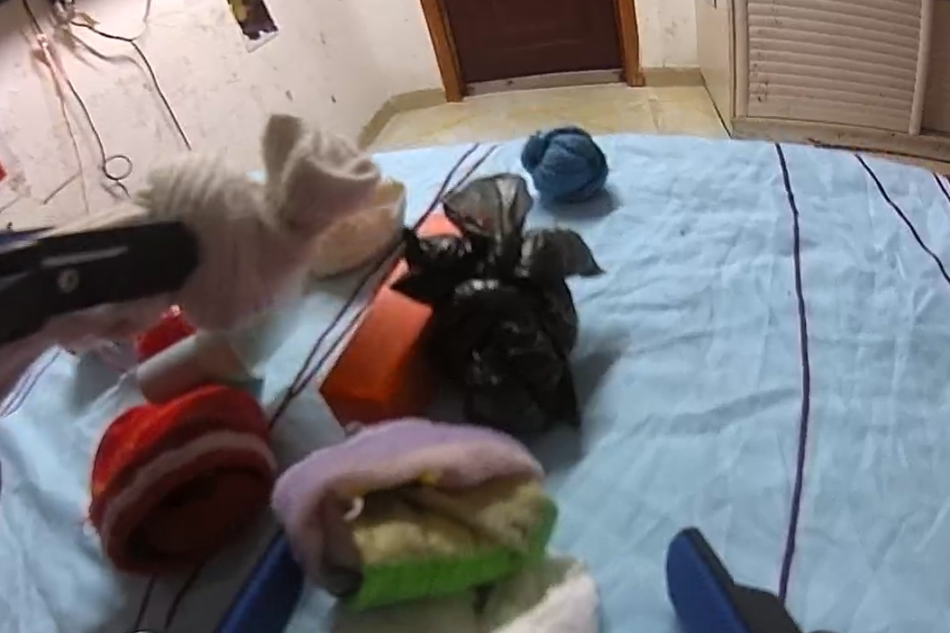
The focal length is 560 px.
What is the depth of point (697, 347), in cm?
16.8
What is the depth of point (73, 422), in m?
0.21
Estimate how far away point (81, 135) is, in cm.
85.8
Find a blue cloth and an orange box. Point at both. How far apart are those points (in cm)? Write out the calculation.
Blue cloth: pixel (566, 165), depth ~ 21.8 cm
Orange box: pixel (381, 376), depth ~ 15.5 cm
Difference in the image plane ~ 11.2 cm
Depth difference = 21.8 - 15.5 = 6.3 cm
Total distance = sqrt(difference in the image plane**2 + depth difference**2) = sqrt(11.2**2 + 6.3**2) = 12.9 cm
